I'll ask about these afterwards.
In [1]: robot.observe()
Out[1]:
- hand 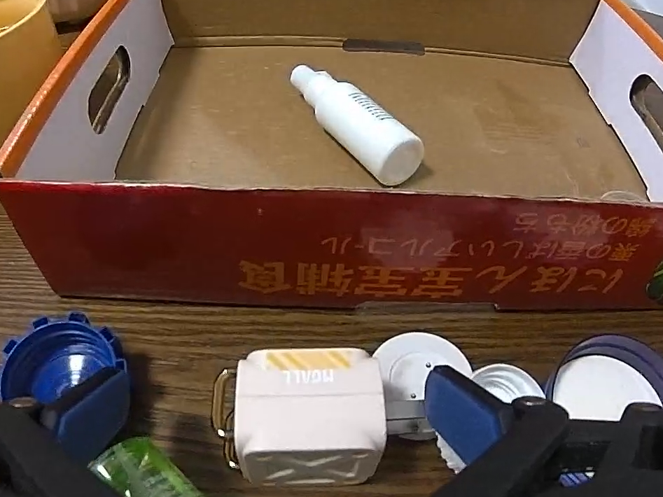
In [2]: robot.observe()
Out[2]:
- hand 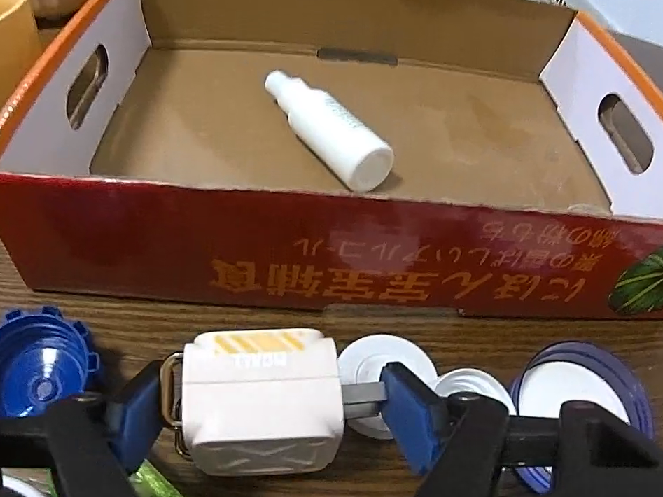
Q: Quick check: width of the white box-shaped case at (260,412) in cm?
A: I'd put it at 4.4 centimeters.
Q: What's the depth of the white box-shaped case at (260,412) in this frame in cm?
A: The depth is 13.5 centimeters.
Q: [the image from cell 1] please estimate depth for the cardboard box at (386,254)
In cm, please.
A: The cardboard box at (386,254) sits about 17.7 centimeters away.
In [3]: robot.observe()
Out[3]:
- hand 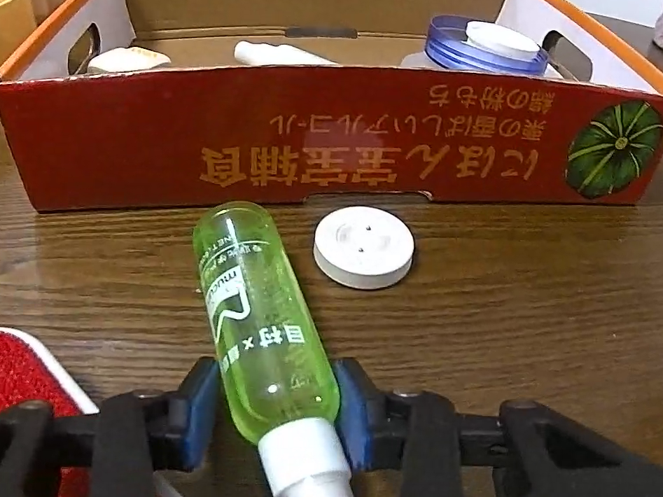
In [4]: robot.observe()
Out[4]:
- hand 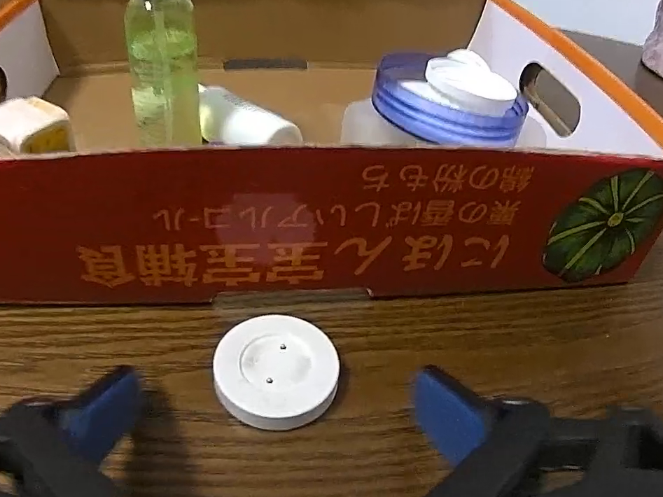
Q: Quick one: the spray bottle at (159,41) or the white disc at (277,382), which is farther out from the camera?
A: The spray bottle.
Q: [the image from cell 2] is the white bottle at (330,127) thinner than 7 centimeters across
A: Yes
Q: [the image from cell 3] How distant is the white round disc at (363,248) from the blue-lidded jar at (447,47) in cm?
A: Somewhere around 11.5 centimeters.
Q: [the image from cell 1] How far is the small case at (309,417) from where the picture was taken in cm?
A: The camera is 14.1 centimeters from the small case at (309,417).
